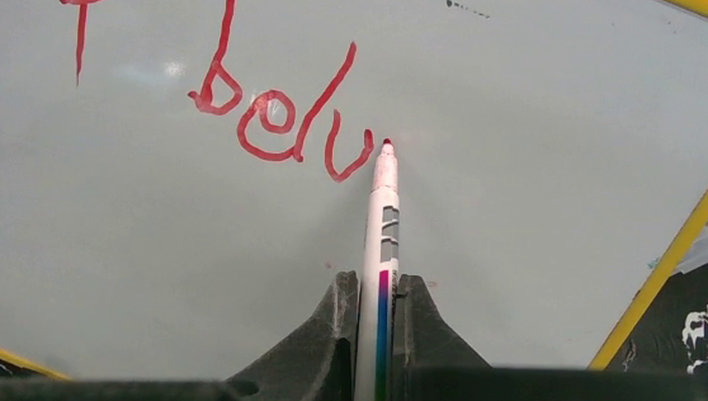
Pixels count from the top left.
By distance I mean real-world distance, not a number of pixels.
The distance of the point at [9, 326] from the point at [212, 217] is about 139 mm.
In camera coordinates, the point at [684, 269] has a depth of 346 mm.
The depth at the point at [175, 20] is 210 mm.
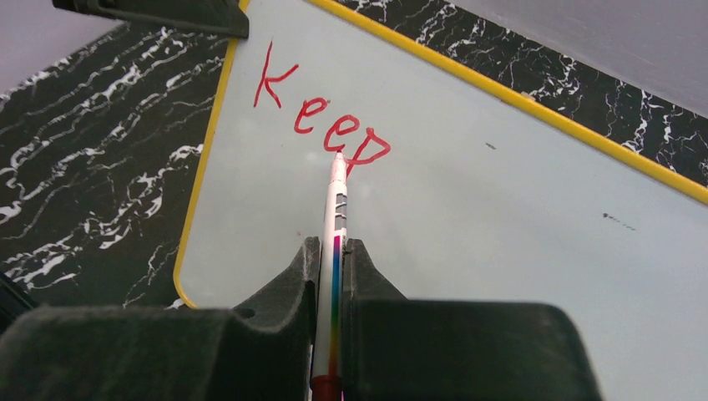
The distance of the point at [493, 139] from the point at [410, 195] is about 55 mm.
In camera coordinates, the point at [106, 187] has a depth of 406 mm.
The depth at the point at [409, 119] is 203 mm.
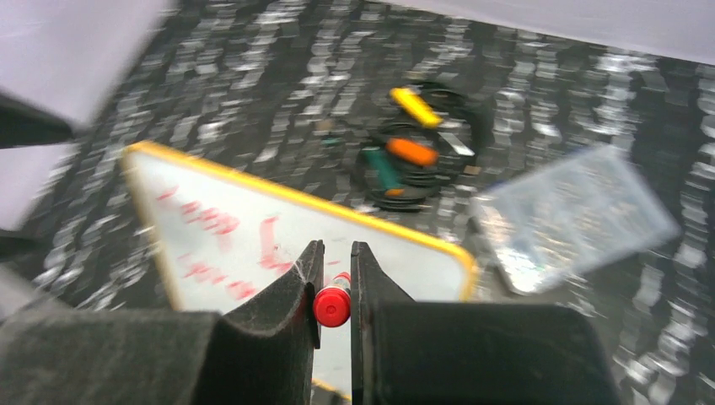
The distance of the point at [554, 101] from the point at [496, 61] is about 114 mm.
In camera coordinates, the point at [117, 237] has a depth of 596 mm.
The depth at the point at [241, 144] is 617 mm.
